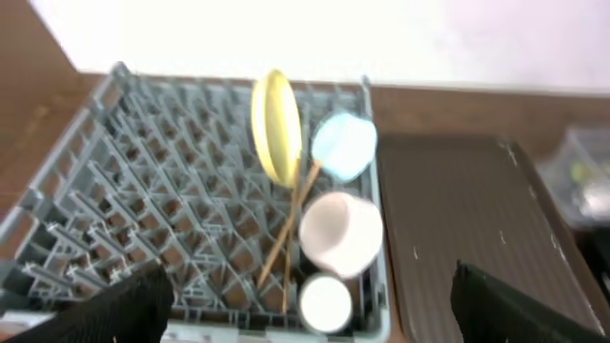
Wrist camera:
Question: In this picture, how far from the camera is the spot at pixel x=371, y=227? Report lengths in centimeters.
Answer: 38.7 centimeters

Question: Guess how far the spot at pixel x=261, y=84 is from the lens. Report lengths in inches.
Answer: 16.4 inches

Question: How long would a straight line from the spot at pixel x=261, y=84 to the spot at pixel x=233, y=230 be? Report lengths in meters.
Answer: 0.225 meters

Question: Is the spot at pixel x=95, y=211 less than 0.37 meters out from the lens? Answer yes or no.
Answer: no

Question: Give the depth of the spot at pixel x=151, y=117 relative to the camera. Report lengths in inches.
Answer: 23.7 inches

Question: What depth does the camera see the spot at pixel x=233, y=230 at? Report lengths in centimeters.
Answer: 48.4 centimeters

